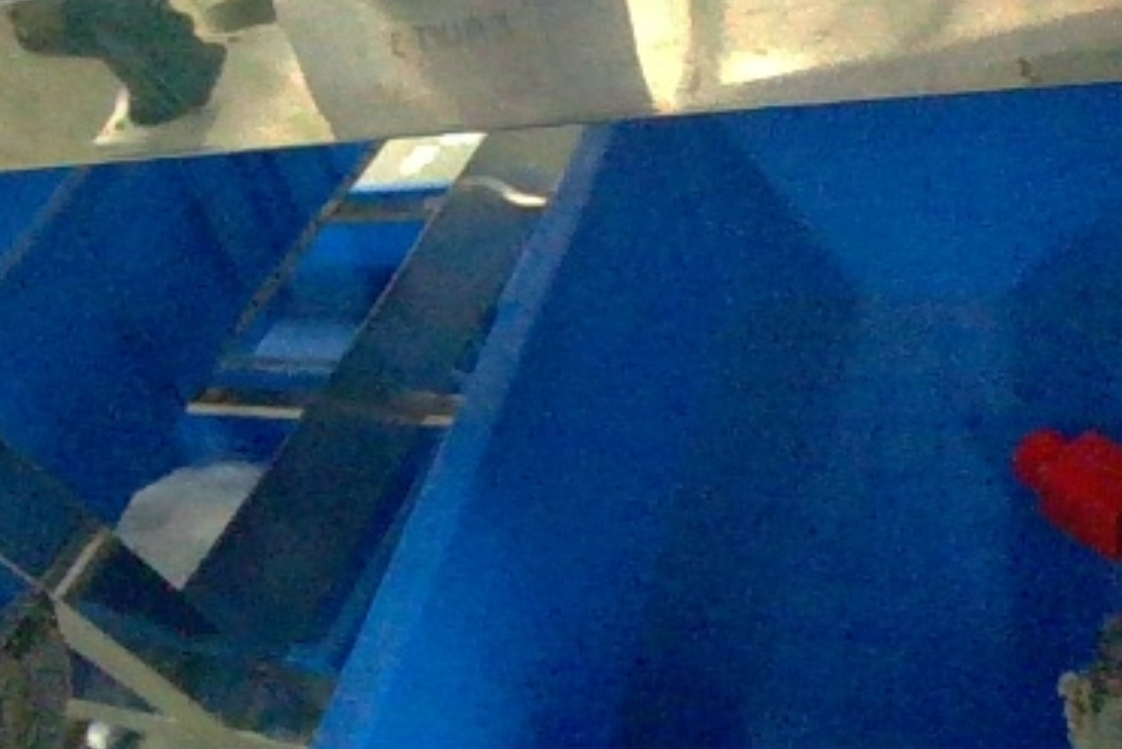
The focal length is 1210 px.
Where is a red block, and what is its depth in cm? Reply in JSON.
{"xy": [1102, 492], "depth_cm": 48.8}
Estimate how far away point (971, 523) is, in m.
0.54
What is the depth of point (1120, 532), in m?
0.49
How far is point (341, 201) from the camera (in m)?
0.98
